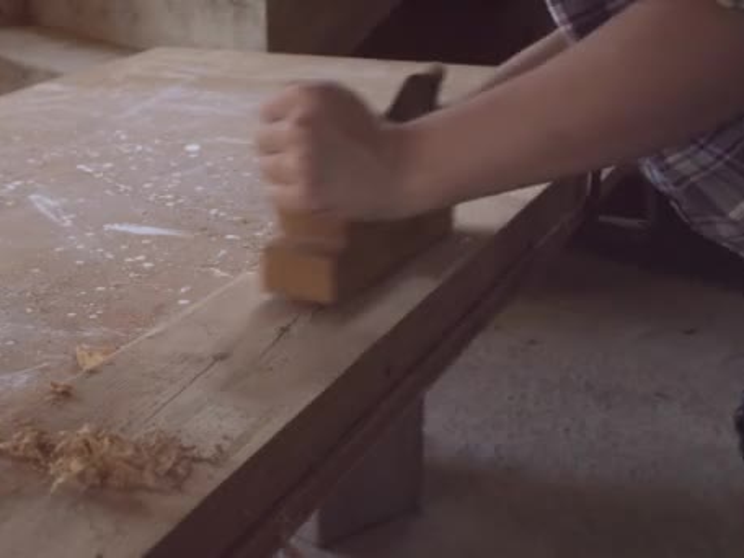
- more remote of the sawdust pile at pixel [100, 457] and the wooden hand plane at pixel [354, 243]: The wooden hand plane
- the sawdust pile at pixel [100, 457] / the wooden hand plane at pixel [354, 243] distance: 11 in
